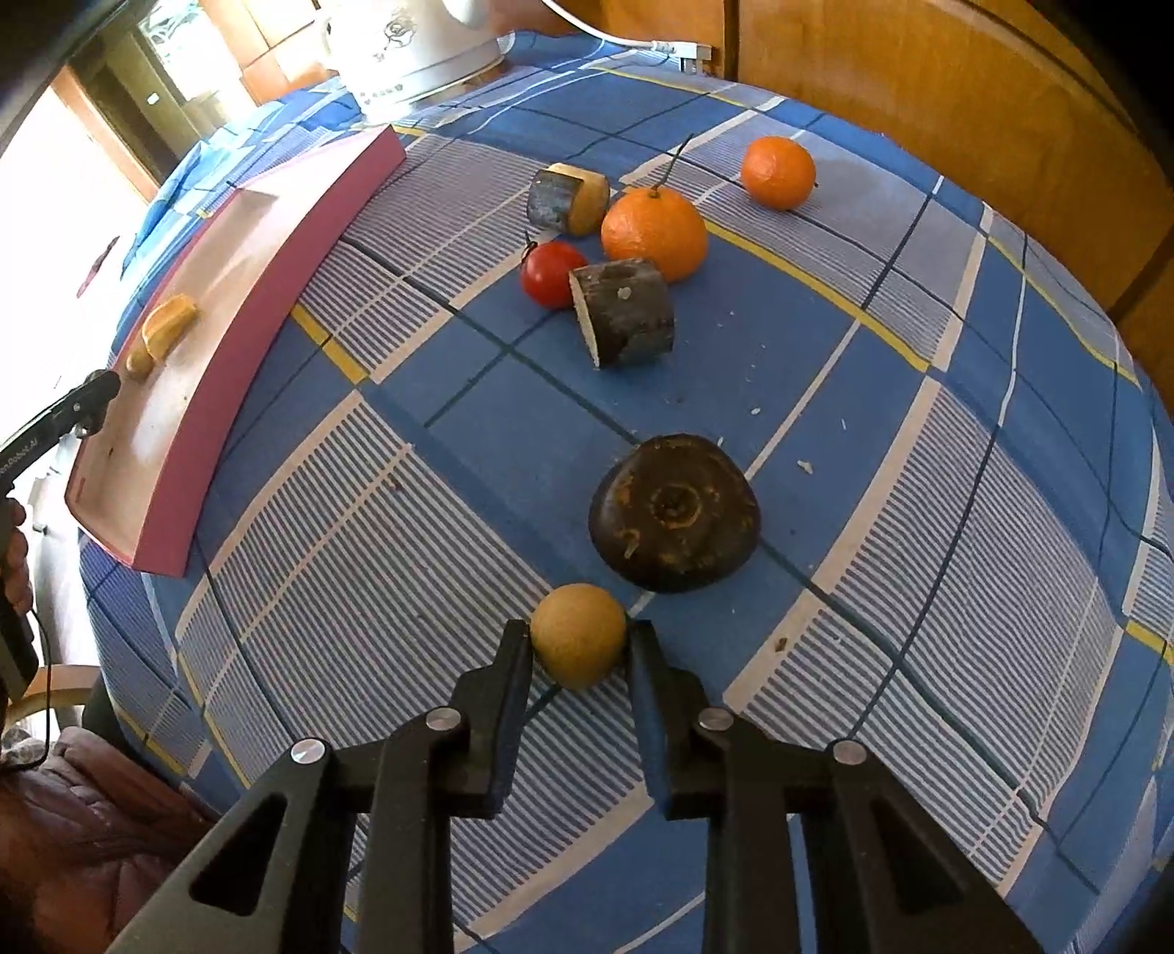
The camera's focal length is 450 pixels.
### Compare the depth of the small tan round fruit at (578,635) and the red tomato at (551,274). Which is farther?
the red tomato

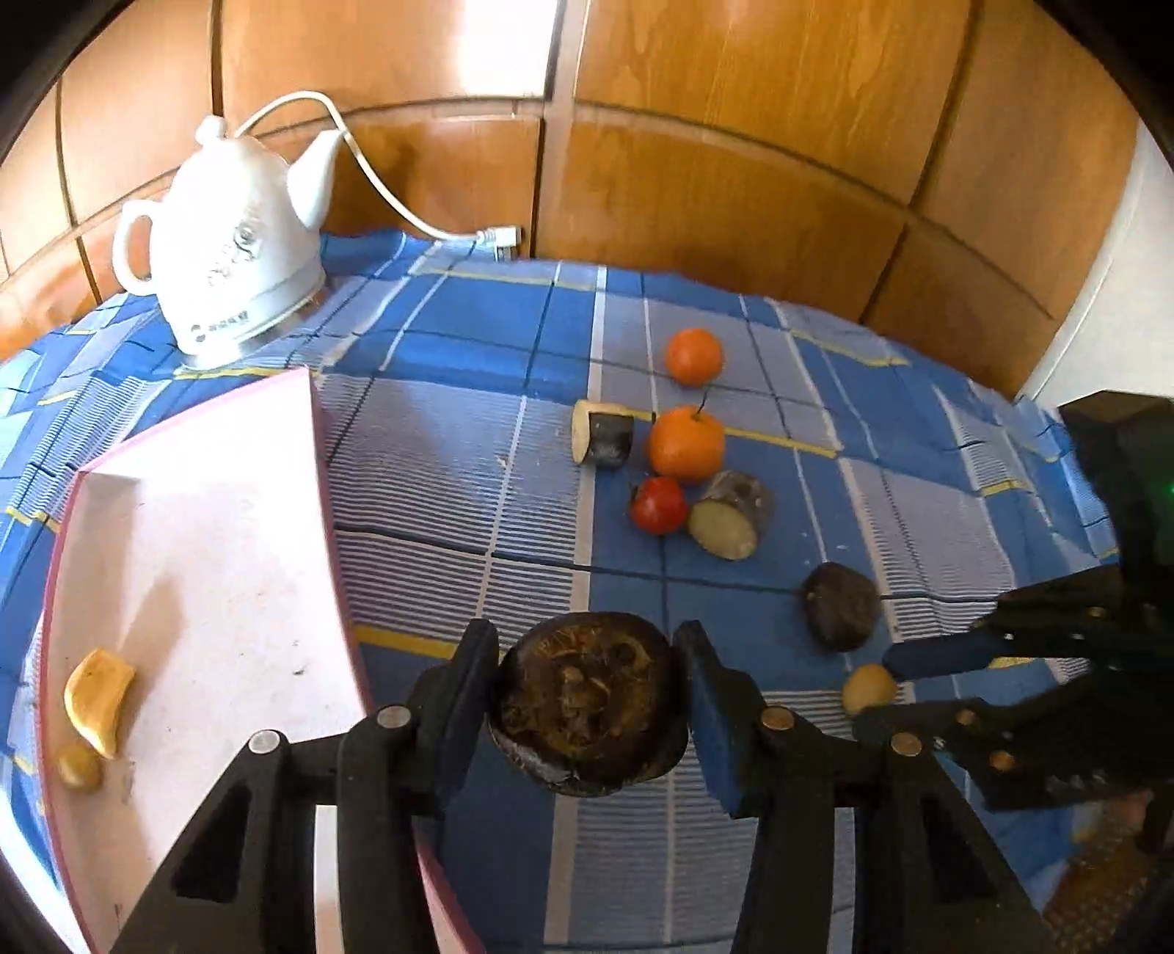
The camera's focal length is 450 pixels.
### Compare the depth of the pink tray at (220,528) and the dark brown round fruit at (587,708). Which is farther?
the pink tray

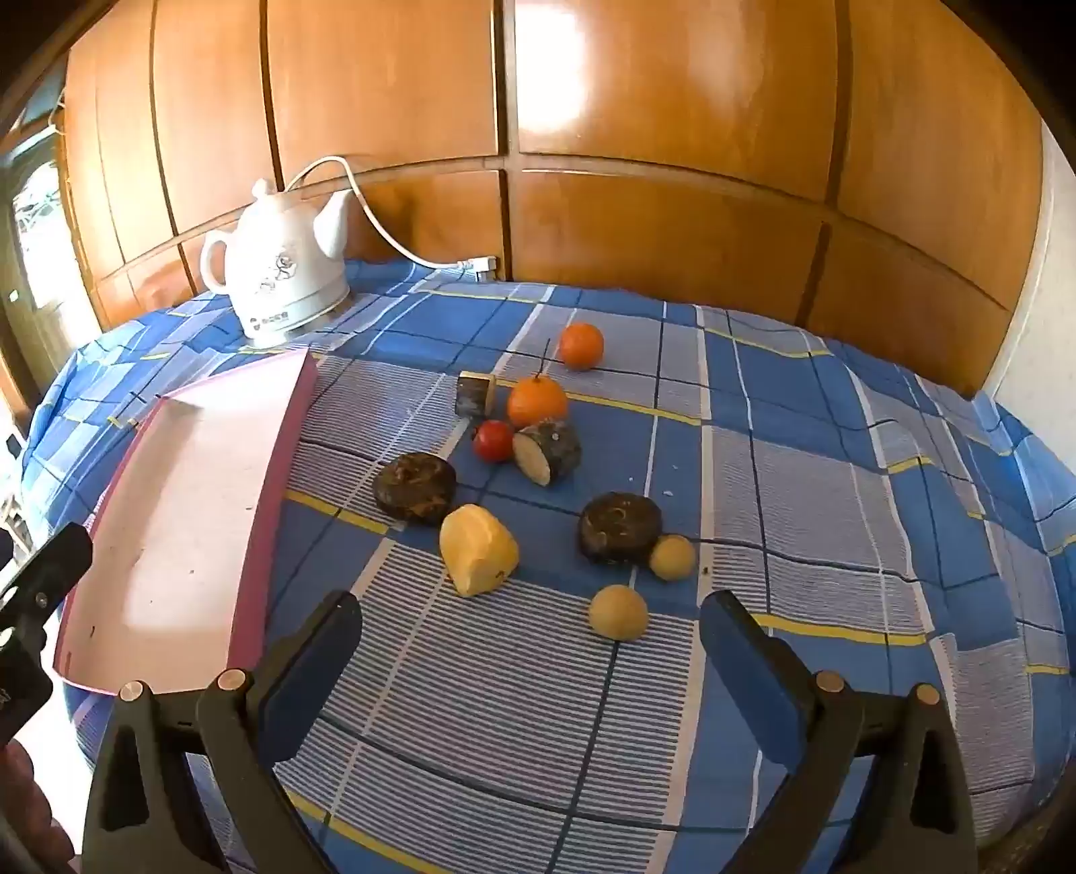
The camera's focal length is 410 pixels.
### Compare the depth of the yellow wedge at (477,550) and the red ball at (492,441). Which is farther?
the red ball

